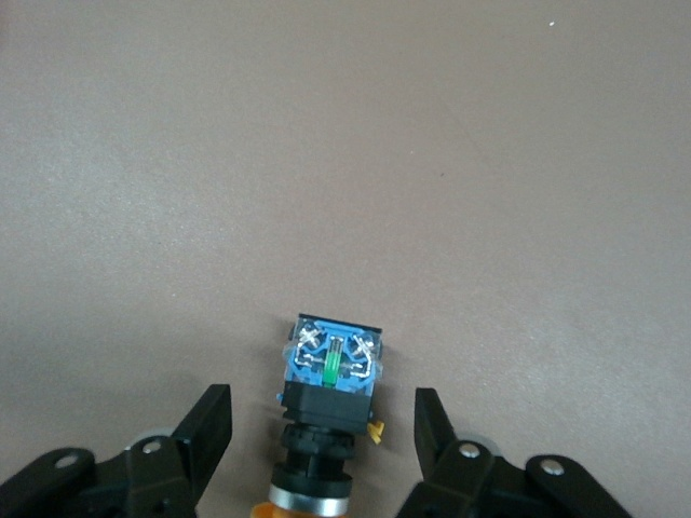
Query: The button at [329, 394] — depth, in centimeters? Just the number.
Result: 14.5
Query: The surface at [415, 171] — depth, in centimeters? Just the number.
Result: 19.9
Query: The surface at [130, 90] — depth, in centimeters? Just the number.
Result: 20.5
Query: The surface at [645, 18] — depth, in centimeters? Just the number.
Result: 22.2
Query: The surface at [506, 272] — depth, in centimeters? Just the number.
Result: 18.9
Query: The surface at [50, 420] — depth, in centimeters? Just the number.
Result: 16.9
